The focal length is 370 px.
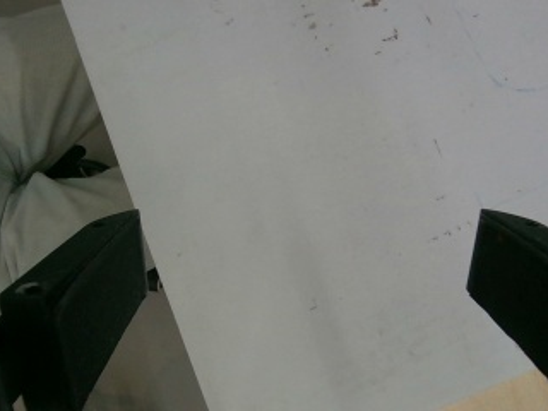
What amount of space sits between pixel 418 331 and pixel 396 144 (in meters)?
0.142

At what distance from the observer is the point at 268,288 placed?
0.280 metres

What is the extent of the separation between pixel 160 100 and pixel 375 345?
0.251 meters

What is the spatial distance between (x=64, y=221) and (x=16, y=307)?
0.390 meters

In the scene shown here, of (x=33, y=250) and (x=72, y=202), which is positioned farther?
(x=72, y=202)

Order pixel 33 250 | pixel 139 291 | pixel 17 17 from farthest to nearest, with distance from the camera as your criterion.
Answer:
1. pixel 17 17
2. pixel 33 250
3. pixel 139 291

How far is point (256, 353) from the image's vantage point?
0.902 feet

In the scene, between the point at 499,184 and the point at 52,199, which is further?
the point at 52,199

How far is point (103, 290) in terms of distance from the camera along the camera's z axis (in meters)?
0.075

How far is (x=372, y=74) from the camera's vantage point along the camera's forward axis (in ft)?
0.976

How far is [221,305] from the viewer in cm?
27.9

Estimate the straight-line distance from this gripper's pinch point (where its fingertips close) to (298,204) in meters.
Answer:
0.174

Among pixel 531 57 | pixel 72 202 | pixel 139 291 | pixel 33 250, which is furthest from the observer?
pixel 72 202

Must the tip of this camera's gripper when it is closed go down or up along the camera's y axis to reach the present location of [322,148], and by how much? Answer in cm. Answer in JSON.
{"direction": "up", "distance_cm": 5.1}

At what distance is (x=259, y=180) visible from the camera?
0.288 m

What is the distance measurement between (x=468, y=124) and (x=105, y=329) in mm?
301

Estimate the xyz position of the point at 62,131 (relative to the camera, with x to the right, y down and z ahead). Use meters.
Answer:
(-0.268, -0.094, 0.467)

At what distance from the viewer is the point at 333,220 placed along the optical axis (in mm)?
285

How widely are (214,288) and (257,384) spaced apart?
3.02 inches

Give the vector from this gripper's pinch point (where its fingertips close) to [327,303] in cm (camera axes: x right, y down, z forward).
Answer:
(3.2, 6.7, 16.6)

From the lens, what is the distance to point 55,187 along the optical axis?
1.391 ft

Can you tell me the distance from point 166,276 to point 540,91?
0.328 m

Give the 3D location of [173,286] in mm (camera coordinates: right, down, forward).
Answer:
(-76, 61, 281)

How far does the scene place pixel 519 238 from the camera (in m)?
0.080

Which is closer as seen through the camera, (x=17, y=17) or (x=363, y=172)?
(x=363, y=172)

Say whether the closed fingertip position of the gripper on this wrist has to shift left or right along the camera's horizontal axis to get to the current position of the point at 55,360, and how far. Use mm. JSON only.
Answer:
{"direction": "left", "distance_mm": 45}

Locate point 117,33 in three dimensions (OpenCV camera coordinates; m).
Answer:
(-0.127, -0.140, 0.299)
